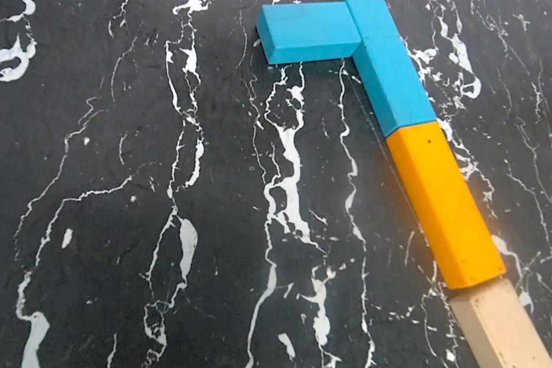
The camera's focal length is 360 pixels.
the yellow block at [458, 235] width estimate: 3.0 cm
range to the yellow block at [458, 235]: 18.7 cm
